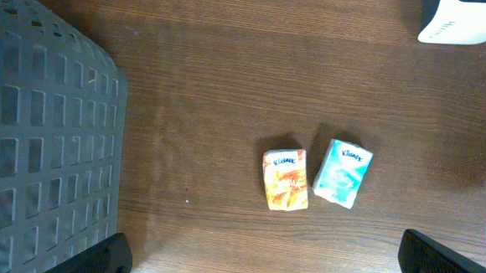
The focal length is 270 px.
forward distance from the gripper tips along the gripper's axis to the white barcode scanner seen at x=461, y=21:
26.6 centimetres
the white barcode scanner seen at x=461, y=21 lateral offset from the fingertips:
Right 21.9 centimetres
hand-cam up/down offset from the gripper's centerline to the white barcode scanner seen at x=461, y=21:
Up 7.0 centimetres
